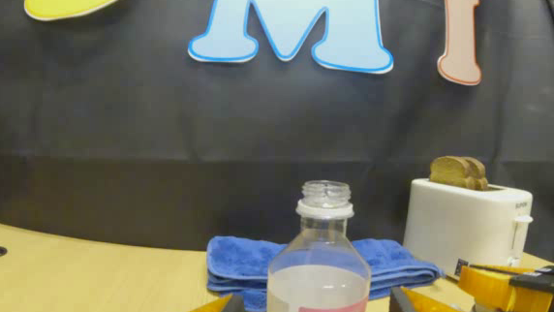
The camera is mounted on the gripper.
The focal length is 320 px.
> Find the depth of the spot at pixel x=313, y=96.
Maybe 541 millimeters.
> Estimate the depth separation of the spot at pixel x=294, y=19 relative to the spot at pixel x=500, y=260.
175 millimeters.
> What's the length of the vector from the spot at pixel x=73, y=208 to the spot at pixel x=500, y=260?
Somewhere around 764 millimeters.
